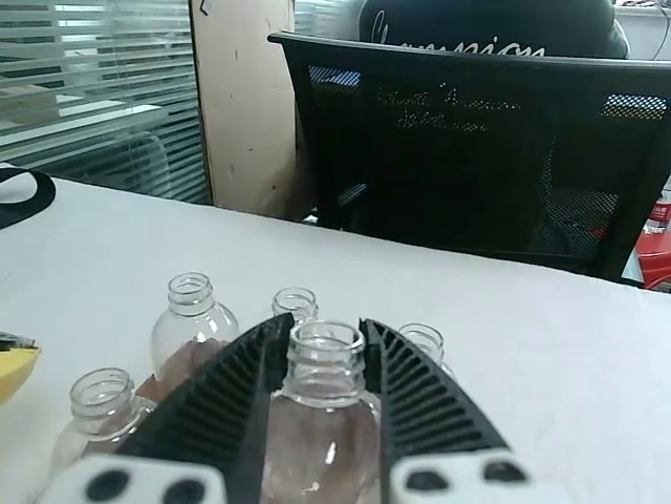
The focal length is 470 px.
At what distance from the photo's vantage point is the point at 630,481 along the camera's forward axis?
0.916 ft

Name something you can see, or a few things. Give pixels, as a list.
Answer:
- black mesh chair (472,137)

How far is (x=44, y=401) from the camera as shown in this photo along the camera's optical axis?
0.310 metres

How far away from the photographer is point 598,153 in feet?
1.958

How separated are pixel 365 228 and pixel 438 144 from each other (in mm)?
192

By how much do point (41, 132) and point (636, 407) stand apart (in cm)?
104.4

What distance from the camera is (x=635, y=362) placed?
36.8cm

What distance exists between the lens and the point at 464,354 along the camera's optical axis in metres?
0.367

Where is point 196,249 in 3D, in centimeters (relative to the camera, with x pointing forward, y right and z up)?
(49.0, -15.3, 0.3)

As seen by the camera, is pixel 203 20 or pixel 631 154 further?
pixel 203 20

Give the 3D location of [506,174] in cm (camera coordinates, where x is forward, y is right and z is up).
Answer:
(65.0, 22.4, 10.7)

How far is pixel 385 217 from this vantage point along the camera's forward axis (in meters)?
0.758

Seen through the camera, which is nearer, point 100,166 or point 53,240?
point 53,240

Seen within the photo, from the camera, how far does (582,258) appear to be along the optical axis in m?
0.682

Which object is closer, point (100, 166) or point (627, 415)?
point (627, 415)

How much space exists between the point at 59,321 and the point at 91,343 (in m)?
0.045

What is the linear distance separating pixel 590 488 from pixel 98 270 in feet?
1.424

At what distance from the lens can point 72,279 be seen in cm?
43.8
